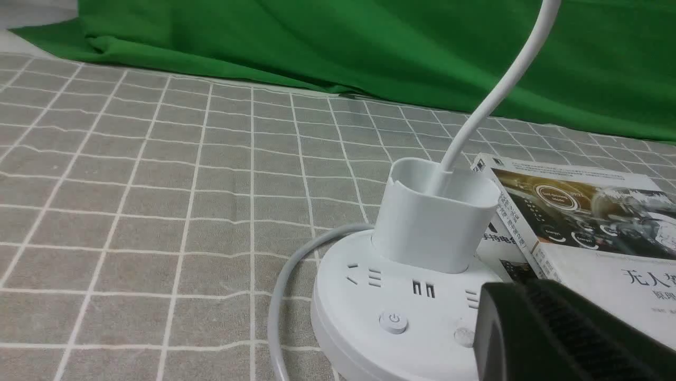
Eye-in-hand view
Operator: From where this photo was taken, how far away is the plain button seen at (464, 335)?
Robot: 27.5 cm
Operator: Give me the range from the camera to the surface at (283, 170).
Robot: 45.2 cm
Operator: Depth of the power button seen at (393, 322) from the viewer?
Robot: 27.1 cm
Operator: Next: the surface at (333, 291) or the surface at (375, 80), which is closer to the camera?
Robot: The surface at (333, 291)
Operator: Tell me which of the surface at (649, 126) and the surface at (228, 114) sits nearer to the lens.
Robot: The surface at (228, 114)
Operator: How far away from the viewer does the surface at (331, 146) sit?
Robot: 51.2 cm
